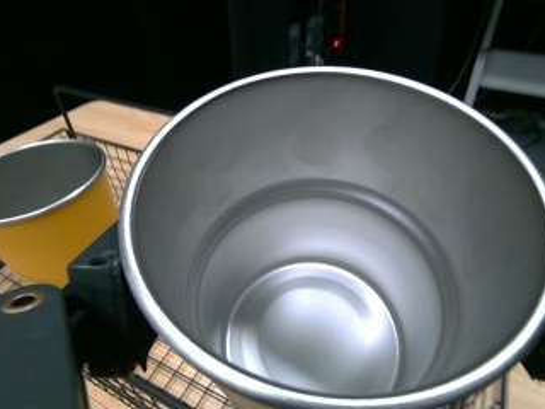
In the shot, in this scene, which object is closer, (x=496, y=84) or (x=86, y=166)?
(x=86, y=166)

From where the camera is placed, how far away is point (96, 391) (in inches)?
9.30

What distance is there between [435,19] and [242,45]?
0.678 m

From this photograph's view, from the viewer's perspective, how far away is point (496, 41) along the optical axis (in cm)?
154.1

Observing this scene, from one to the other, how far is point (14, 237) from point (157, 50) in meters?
1.134

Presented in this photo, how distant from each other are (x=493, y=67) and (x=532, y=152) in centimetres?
39.6

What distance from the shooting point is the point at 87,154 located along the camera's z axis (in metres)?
0.256

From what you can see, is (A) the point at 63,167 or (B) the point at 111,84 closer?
(A) the point at 63,167

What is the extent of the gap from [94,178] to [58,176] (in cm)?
7.0

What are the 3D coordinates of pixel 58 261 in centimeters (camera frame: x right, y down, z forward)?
(-12.5, 3.4, 22.2)

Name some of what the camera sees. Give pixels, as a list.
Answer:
- silver cup (338, 247)

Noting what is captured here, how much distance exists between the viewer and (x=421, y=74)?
1.406 meters

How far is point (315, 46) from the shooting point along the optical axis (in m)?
1.674

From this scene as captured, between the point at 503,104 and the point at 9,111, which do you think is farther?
the point at 503,104

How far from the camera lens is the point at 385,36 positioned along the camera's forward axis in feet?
5.132

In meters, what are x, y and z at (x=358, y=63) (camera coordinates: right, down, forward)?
(0.437, -0.713, 1.854)

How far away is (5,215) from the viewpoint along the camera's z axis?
250 millimetres

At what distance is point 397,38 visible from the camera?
4.884 ft
